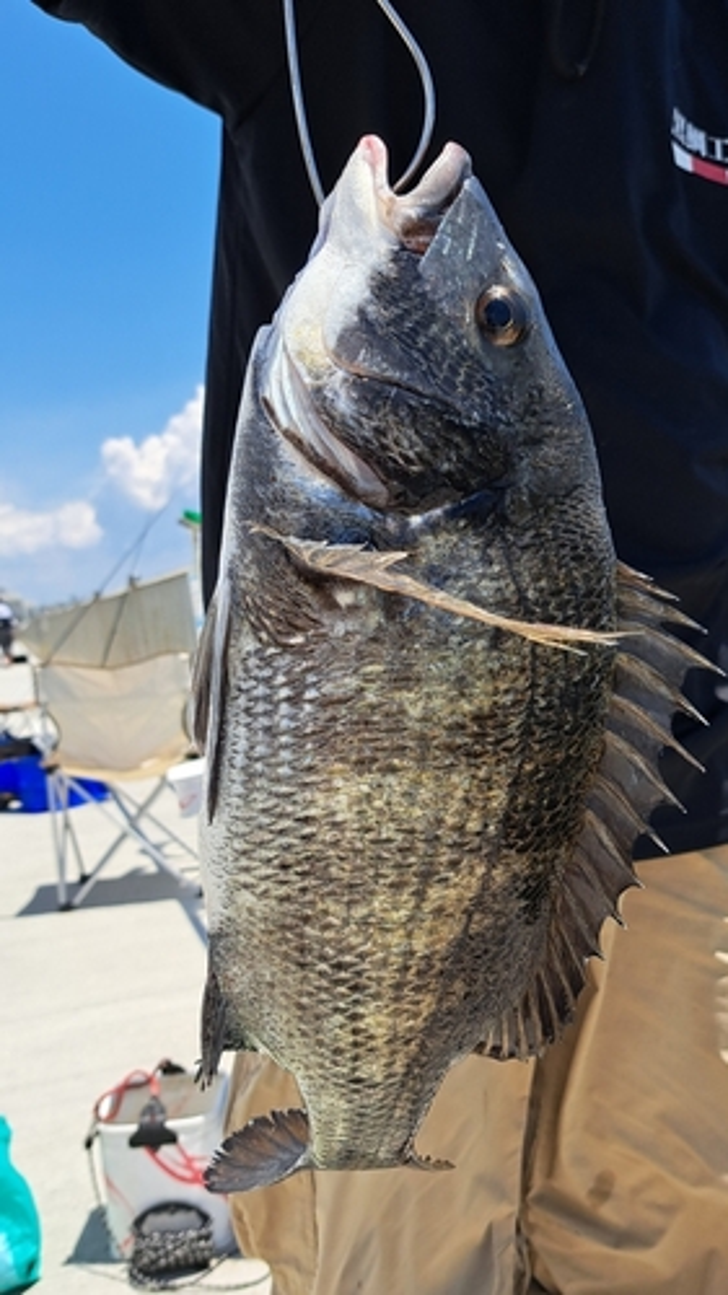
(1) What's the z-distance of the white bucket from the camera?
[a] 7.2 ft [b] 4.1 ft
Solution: a
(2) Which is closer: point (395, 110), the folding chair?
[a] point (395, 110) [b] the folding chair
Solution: a
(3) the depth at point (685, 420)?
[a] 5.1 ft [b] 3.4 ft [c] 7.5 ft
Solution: a
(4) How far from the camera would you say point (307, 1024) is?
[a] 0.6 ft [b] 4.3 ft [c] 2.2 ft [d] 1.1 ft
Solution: b
